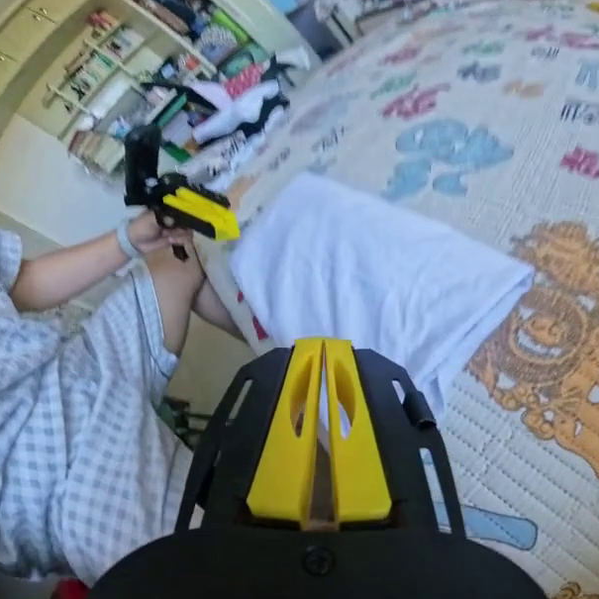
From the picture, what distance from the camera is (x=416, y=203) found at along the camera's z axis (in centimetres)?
22.7

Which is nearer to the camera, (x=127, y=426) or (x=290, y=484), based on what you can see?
(x=290, y=484)

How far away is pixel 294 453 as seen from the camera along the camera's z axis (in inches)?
2.59

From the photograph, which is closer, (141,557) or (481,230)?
(141,557)

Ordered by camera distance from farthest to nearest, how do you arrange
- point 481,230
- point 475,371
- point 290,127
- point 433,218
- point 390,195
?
point 290,127
point 390,195
point 433,218
point 481,230
point 475,371

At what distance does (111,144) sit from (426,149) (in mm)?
2109

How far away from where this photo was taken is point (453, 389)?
13.8cm

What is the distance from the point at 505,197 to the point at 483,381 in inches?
5.73

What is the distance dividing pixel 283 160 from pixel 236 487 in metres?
0.493

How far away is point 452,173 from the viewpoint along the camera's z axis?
0.217m

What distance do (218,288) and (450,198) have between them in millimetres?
338

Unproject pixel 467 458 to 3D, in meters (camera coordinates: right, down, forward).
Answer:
(0.089, 0.081, 0.113)

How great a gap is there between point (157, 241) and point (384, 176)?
0.309m

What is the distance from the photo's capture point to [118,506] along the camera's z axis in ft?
0.499

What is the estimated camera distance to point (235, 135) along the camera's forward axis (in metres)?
0.614

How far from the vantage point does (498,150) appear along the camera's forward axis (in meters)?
0.196

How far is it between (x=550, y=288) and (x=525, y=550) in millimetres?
148

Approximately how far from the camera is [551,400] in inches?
3.94

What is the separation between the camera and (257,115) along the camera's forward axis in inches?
23.18

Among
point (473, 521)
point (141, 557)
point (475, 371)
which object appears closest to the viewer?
point (141, 557)

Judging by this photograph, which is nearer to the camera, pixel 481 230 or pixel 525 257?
pixel 525 257

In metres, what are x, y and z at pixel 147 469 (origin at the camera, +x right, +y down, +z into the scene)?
(-0.138, 0.141, 0.194)

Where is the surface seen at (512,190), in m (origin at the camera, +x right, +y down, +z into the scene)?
(0.162, -0.093, 0.173)
